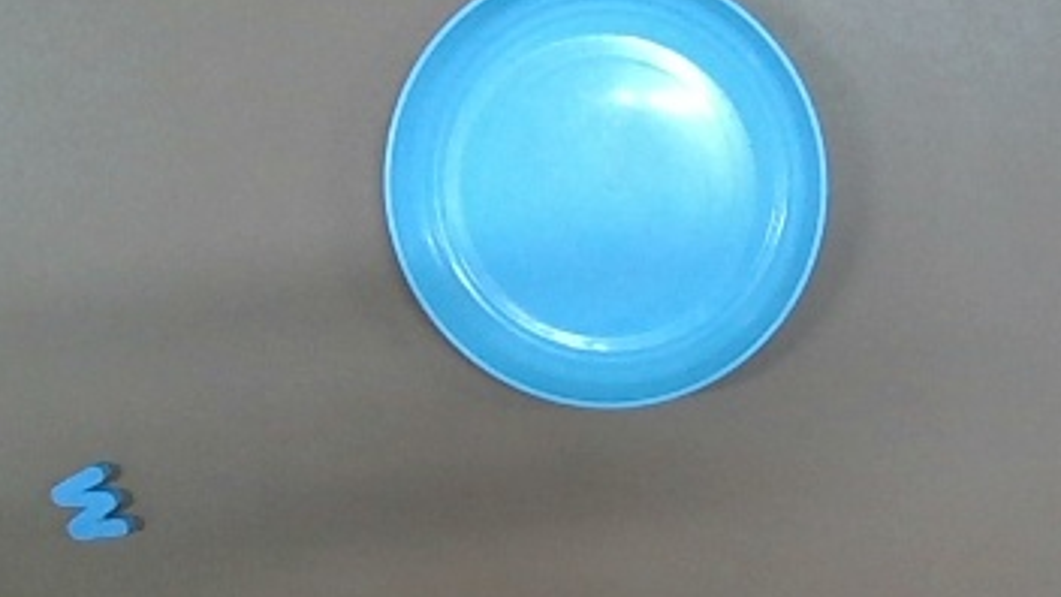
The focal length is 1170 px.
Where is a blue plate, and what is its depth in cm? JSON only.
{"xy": [610, 185], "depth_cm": 53.6}
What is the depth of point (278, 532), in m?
0.596
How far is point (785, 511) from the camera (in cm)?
57.9
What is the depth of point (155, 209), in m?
0.555
